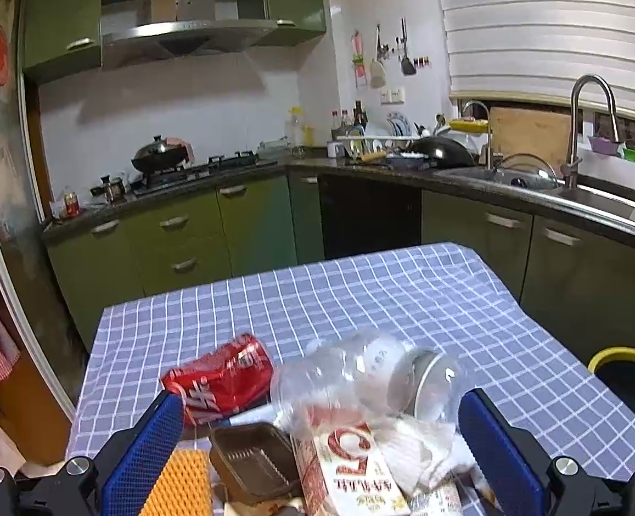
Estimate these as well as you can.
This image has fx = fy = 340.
The crushed red can seen at (224,377) vs pixel (56,353): is the first one farther from the camera?
No
Estimate how far from the lens the milk carton seen at (353,478) is. A rough figure will do.
~180 millimetres
Depth to the brown plastic tray seen at (254,462), please. A rough figure will do.
~236 millimetres
Distance of pixel (313,321) from camera < 700 millimetres?
Yes
In the actual world, the milk carton seen at (353,478) is how far from the white tissue seen at (421,451)? A rough figure will do.
~50 millimetres
Looking at this photo, what's the depth of pixel (350,100)? A rough figure will do.
~1893 millimetres
camera to the white tissue seen at (421,451) longer than camera to the blue checked table seen at (430,292)?
No
